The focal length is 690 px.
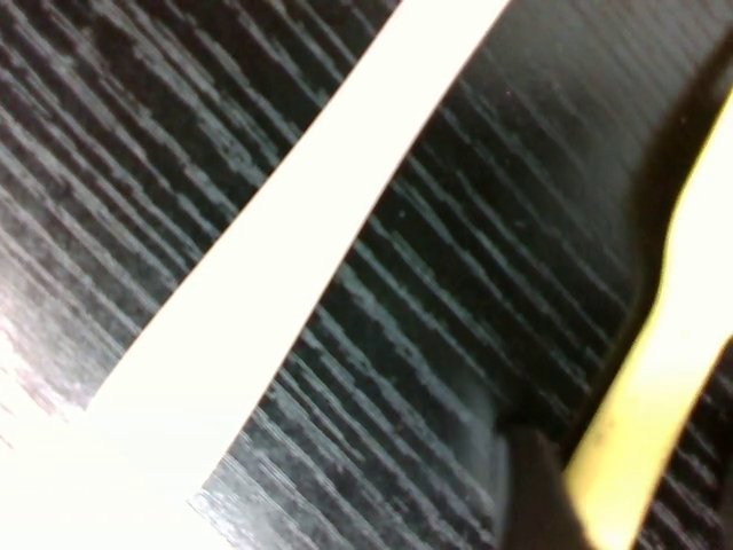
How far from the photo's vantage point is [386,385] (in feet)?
0.396

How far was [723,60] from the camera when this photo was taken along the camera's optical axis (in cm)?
10.8

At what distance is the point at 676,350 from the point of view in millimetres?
114

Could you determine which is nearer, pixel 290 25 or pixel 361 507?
pixel 290 25

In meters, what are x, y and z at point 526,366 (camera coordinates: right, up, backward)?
(0.028, -0.013, -0.120)

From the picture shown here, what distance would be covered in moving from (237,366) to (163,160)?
0.035 m

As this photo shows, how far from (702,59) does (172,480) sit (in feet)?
0.363

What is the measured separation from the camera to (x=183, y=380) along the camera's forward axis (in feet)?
0.384

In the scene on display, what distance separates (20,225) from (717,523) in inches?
5.02

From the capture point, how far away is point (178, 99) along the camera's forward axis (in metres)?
0.108

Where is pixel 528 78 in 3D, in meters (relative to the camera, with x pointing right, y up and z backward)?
(0.025, 0.033, -0.109)

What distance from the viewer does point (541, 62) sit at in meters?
0.108

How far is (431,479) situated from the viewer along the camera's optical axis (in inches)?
4.95

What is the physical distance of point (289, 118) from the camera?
0.109m

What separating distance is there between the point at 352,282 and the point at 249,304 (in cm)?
1.7

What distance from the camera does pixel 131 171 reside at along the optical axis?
0.111m

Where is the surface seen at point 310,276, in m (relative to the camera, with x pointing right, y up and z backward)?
(-0.009, 0.002, -0.113)

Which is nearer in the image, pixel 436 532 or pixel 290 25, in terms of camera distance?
pixel 290 25

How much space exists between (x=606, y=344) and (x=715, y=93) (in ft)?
0.142

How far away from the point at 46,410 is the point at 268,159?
5.8 cm
